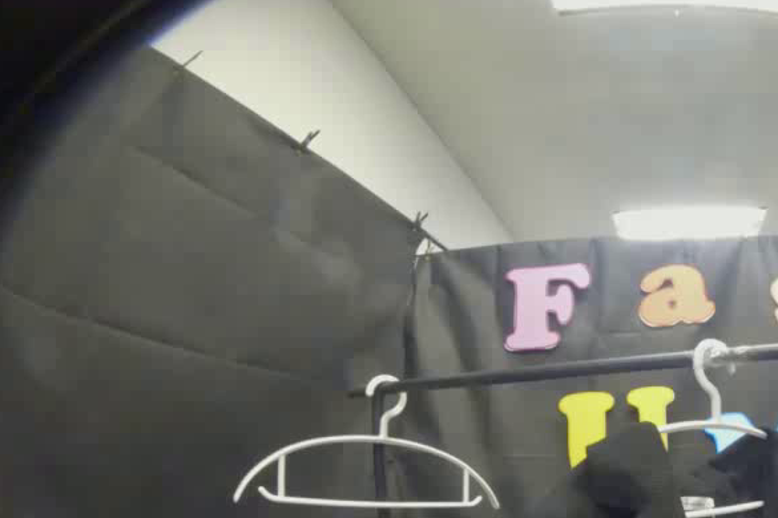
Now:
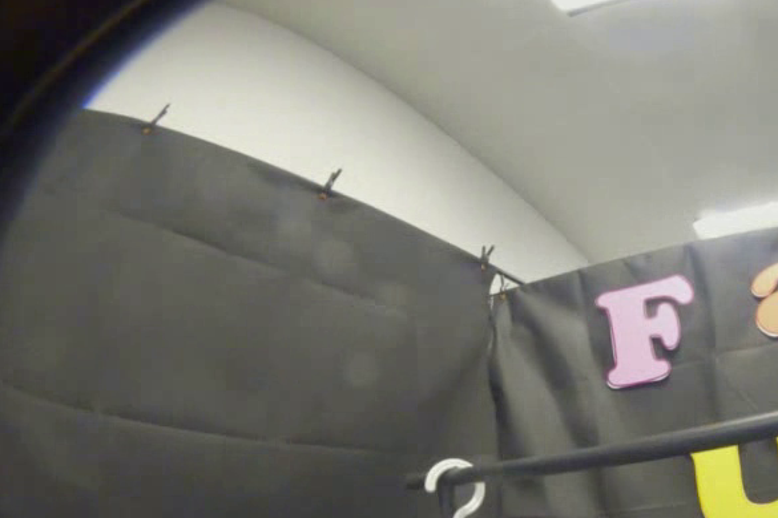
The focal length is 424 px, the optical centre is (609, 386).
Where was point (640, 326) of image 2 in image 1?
[540, 301]
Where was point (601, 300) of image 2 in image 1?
[511, 275]
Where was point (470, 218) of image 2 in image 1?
[417, 188]
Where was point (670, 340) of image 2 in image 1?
[563, 317]
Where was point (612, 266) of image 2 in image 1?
[526, 246]
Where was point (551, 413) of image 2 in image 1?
[453, 364]
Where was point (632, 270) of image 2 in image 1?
[543, 253]
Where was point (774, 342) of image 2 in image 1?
[650, 330]
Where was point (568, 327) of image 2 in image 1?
[479, 293]
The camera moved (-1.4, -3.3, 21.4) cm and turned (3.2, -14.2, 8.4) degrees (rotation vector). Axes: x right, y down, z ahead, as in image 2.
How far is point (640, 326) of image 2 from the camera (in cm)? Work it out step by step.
Same point in image 1: (540, 301)
Lens distortion: too large to triangulate
Depth ~ 122.9 cm
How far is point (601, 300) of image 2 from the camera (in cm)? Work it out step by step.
Same point in image 1: (511, 275)
Lens distortion: too large to triangulate
Depth ~ 130.9 cm
